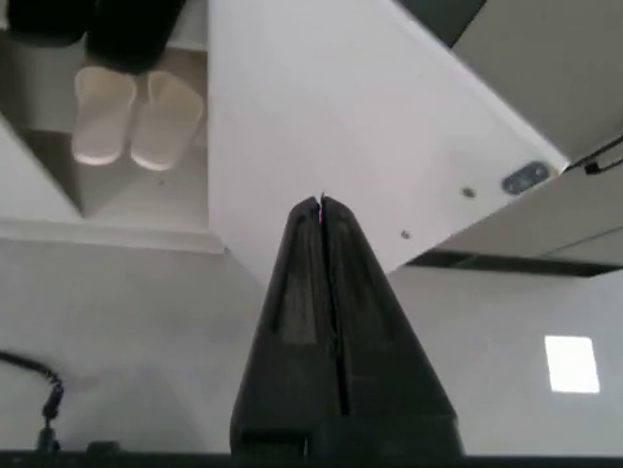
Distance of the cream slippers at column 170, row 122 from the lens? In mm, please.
Approx. 717 millimeters
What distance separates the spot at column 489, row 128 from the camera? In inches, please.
Approx. 10.0 inches
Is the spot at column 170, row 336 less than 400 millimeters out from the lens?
No
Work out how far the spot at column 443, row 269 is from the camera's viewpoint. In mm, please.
Approx. 1224 millimeters
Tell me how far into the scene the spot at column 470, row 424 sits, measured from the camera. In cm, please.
Approx. 113.2 centimeters
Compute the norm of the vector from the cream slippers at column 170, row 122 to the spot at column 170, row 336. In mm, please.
Approx. 536 millimeters
